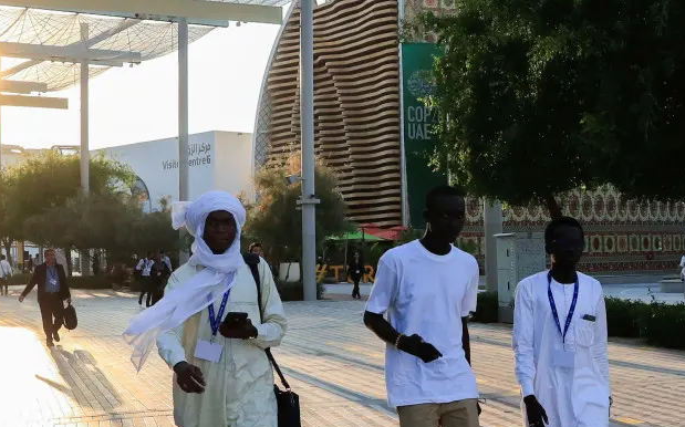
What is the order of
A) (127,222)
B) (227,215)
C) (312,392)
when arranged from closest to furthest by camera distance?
(227,215)
(312,392)
(127,222)

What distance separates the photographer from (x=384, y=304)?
17.0ft

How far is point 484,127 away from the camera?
21.0 meters

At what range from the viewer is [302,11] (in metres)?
37.5

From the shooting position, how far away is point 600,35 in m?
17.4

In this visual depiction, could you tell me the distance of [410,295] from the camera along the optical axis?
16.8 feet

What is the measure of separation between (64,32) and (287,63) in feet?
36.7

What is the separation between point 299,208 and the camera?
40.8 metres

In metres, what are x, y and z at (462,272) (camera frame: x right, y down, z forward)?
(0.51, 0.25, 5.18)

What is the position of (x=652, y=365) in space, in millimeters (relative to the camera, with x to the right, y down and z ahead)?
(3939, 1930, 15395)

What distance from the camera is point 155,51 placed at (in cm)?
5965

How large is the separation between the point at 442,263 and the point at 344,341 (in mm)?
16199

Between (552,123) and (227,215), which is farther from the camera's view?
(552,123)

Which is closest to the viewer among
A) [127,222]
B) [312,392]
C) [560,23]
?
[312,392]

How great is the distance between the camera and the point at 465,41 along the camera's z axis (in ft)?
68.5

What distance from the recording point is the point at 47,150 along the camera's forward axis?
61565 mm

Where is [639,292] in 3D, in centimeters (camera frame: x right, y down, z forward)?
(921, 245, 3774)

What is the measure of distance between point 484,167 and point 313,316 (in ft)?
29.5

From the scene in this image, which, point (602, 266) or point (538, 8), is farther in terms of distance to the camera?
point (602, 266)

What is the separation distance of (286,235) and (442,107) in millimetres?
19438

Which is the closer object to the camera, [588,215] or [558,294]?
[558,294]

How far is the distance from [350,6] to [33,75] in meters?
19.2

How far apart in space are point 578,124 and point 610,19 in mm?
2227
